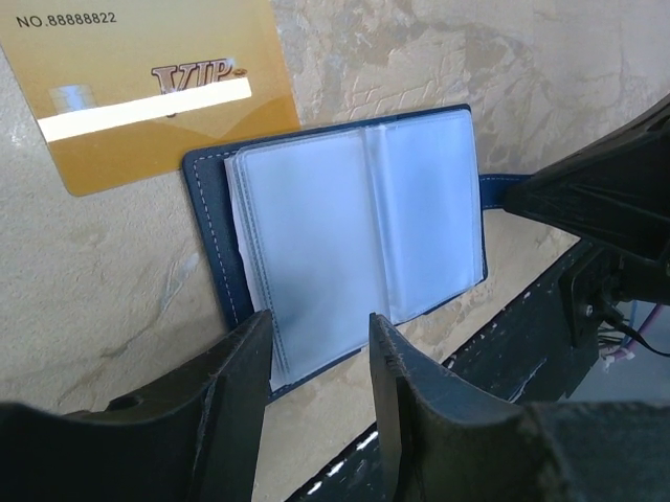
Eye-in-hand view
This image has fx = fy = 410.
Q1. How far apart, point to point, are the point at (68, 127) and the point at (316, 372) (centimeters)? Tell me briefly.
A1. The real-world distance between the point at (68, 127) and the point at (316, 372) is approximately 12.8 centimeters.

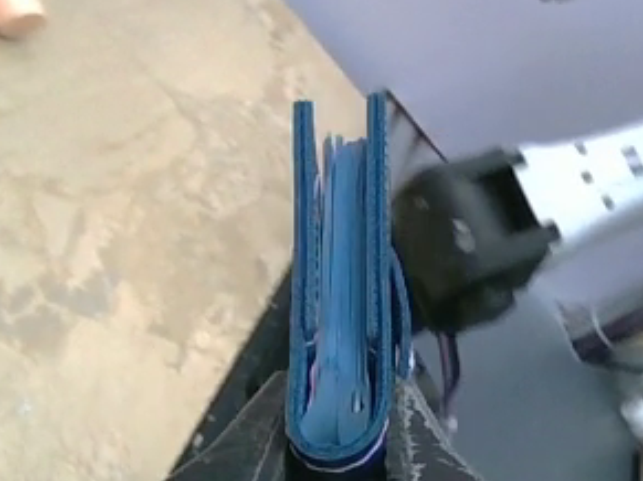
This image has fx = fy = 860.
Q2. How far apart, point to point, are the point at (336, 98) and the point at (253, 197) (centimeters)? Tell me briefly.
A2. The real-world distance between the point at (336, 98) and the point at (253, 197) is approximately 18.8 centimeters.

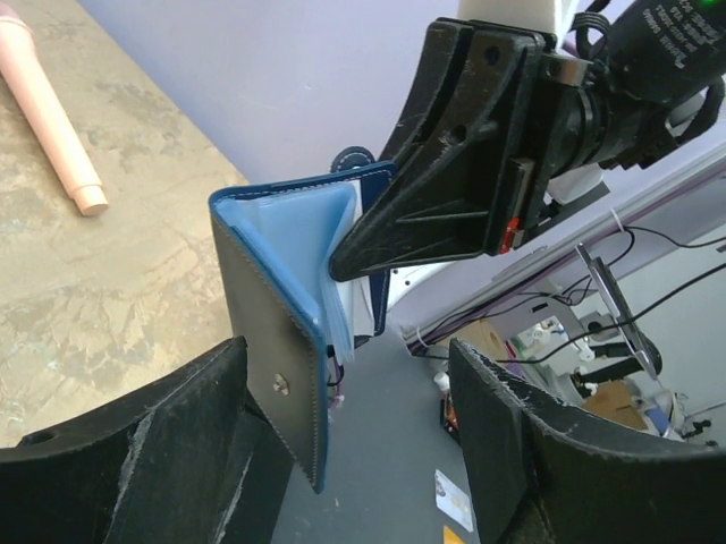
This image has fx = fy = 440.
Q3. How far apart, point to point, are the point at (446, 24) and the point at (275, 231) (centimeters)? Tell me briefly.
A3. The real-world distance between the point at (446, 24) and the point at (275, 231) is approximately 12.1 centimeters.

